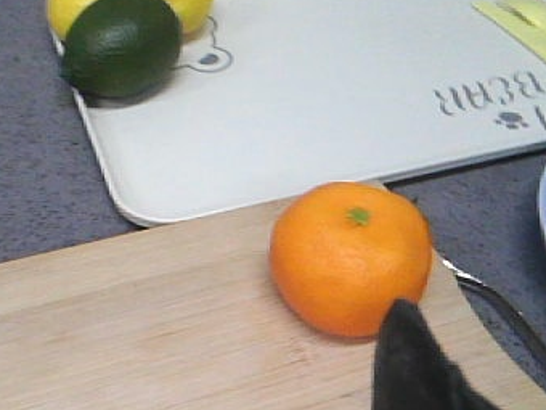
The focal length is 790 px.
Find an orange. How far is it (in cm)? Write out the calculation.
Position in the image: (352, 243)
Edges: (270, 239), (425, 278)
Size in the image = √((425 - 270)² + (278 - 239)²) = 160 px
True size ≈ 7.2 cm
Distance from the camera = focal length · true size / size in the image = 790 · 7.2 / 160 = 35.5 cm
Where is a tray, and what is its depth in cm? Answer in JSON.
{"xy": [358, 69], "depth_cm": 56.3}
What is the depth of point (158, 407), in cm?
34.6
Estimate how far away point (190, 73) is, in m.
0.562
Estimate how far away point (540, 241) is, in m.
0.444
